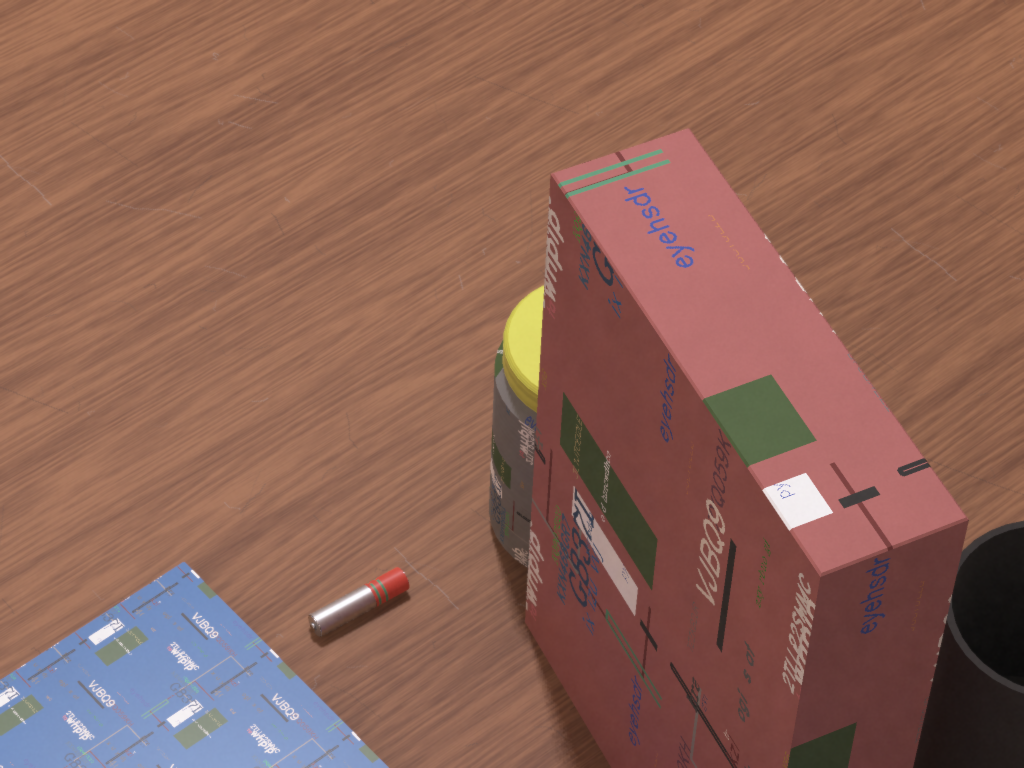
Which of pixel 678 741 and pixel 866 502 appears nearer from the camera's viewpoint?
pixel 866 502

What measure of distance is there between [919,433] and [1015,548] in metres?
0.162

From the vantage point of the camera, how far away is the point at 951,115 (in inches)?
60.96

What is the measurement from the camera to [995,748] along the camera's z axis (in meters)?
1.239

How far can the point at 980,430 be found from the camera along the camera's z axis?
4.673 feet

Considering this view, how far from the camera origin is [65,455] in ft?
4.592

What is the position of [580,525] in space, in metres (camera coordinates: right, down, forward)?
(0.026, 0.054, 1.240)

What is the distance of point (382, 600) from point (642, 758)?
0.477ft

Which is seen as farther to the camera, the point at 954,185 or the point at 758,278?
the point at 954,185

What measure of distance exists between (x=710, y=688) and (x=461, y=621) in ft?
0.680

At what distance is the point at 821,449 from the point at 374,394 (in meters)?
0.396

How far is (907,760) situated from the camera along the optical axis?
1.155 metres

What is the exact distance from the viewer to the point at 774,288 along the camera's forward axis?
1111mm

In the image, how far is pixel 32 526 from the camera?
1.375 meters

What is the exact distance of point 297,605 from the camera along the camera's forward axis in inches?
53.25

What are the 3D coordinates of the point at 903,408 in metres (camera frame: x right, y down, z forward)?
(0.172, 0.011, 1.431)

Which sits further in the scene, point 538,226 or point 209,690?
point 538,226
